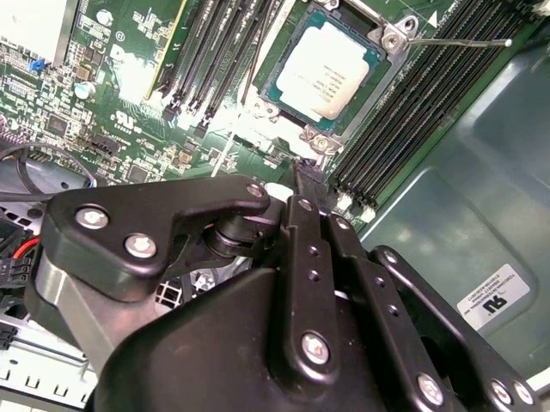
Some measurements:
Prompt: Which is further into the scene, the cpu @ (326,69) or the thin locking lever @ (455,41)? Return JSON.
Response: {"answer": "cpu"}

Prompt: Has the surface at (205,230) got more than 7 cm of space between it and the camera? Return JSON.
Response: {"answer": true}

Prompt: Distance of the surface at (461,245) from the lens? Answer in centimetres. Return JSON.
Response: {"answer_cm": 17.1}

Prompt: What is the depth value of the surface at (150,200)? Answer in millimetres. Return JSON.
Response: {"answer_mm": 85}

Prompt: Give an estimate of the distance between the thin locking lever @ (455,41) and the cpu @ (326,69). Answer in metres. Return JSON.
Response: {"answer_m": 0.067}

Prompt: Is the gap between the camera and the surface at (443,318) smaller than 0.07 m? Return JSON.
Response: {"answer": false}

